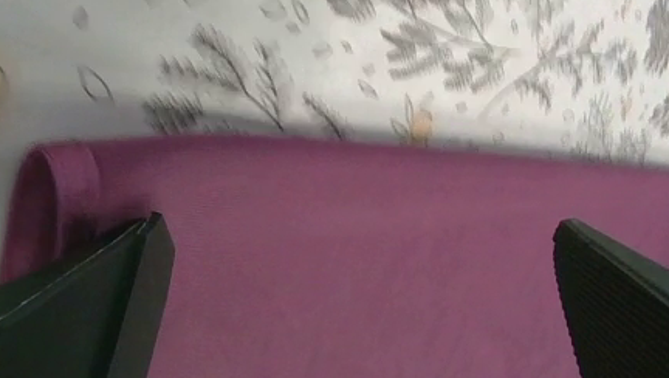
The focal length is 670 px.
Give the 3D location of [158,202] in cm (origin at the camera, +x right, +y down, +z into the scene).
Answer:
(-4.0, 0.3, 15.7)

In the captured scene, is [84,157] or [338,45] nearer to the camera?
[84,157]

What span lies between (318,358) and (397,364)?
51 mm

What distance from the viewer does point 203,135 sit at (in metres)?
0.162

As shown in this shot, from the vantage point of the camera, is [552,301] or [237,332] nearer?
[237,332]

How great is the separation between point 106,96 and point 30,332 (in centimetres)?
6.2

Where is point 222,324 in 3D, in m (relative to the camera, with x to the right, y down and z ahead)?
(-0.031, 0.038, 0.191)

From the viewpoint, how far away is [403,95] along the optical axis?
0.207m

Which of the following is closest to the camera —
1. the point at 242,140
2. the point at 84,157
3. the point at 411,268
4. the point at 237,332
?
the point at 84,157

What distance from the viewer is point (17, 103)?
0.129 meters

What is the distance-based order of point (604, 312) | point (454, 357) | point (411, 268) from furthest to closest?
point (454, 357), point (411, 268), point (604, 312)

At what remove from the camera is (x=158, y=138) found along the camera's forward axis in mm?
153

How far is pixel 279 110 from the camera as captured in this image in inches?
6.88

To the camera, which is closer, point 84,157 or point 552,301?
point 84,157

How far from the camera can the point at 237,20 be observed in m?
0.154

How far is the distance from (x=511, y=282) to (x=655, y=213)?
0.156 m

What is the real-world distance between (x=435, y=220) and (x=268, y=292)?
74mm

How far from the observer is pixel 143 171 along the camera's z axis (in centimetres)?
15.1

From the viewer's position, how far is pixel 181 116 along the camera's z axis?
15.5 centimetres

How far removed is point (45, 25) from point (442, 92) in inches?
5.13

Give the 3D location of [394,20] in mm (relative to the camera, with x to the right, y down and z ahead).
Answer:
(17, -49, 190)

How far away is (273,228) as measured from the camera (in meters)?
0.188

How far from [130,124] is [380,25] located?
77 millimetres
